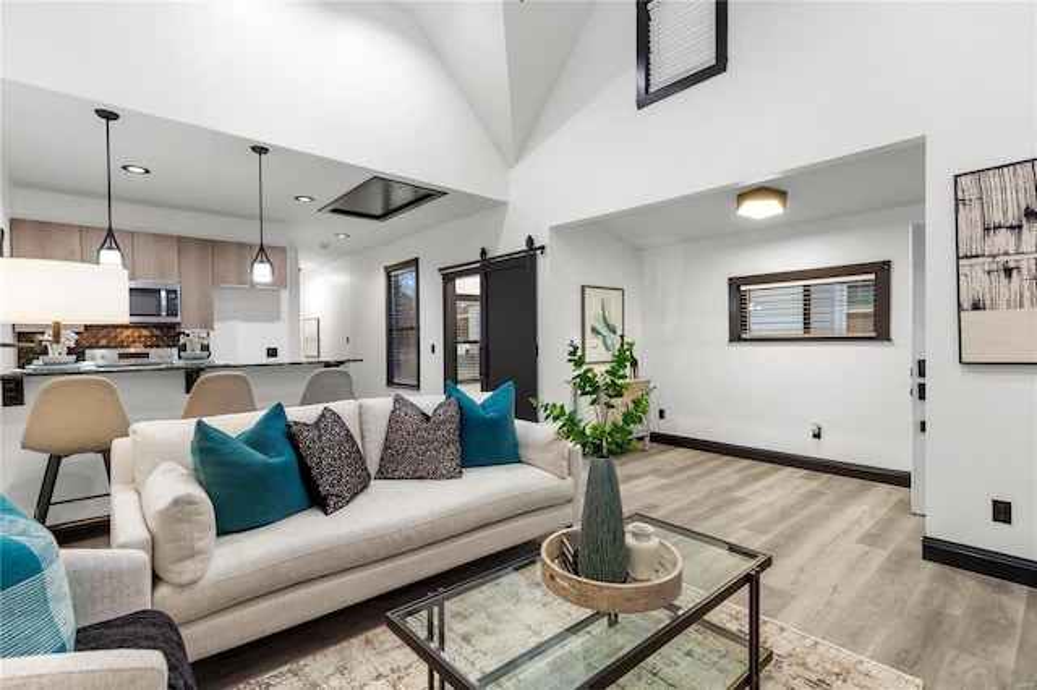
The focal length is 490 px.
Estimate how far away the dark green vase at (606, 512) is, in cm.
150.1
